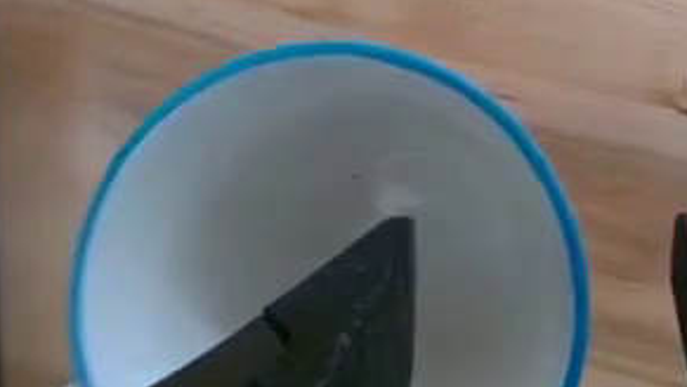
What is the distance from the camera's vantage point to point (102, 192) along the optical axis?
137 millimetres

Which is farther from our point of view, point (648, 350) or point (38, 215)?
point (38, 215)

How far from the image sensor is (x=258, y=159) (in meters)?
0.142

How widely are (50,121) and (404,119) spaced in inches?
6.32

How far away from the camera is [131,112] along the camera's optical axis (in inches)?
9.90

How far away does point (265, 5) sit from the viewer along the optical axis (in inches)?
9.44

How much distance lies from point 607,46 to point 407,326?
151mm

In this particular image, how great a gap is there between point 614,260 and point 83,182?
16.4 centimetres

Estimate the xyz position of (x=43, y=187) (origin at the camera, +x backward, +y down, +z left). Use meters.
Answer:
(-0.259, -0.003, 0.091)

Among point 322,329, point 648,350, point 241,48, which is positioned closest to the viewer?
point 322,329

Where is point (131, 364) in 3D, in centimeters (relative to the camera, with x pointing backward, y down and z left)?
(-14.1, 2.8, 3.5)

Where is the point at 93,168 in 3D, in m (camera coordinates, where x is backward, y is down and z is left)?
(-0.255, -0.008, 0.076)

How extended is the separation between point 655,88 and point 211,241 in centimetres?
13.6

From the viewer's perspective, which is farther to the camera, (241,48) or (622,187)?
(241,48)

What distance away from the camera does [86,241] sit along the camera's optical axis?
0.453ft

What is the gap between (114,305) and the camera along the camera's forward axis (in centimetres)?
14.1

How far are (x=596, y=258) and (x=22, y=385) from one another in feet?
0.590

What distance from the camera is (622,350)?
21.7 centimetres

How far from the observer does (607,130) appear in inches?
8.47

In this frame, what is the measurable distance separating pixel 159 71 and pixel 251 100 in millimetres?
123

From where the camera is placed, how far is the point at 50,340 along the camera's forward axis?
0.852ft

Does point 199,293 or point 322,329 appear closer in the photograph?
point 322,329

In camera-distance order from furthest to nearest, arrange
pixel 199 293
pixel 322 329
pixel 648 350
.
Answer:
pixel 648 350, pixel 199 293, pixel 322 329
